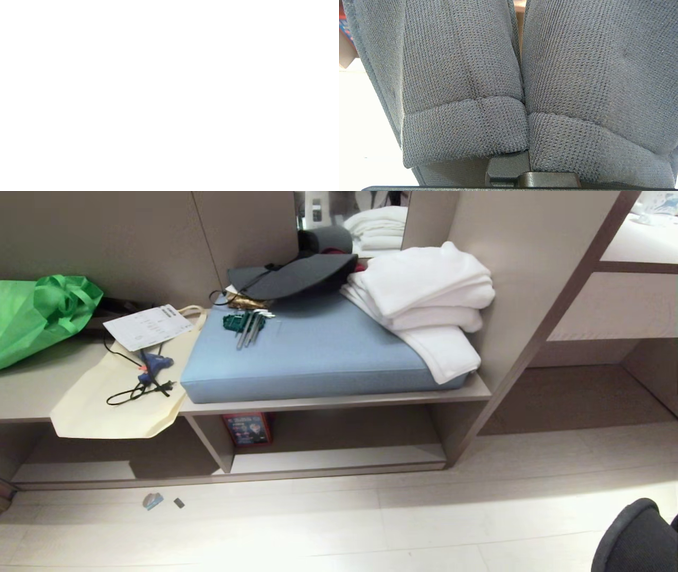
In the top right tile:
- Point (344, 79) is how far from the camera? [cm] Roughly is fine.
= 80
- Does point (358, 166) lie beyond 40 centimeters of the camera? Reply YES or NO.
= YES
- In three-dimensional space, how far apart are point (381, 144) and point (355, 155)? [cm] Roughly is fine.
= 8
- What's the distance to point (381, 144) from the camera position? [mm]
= 668
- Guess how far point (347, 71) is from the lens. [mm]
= 760
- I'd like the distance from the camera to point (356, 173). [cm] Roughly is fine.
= 61
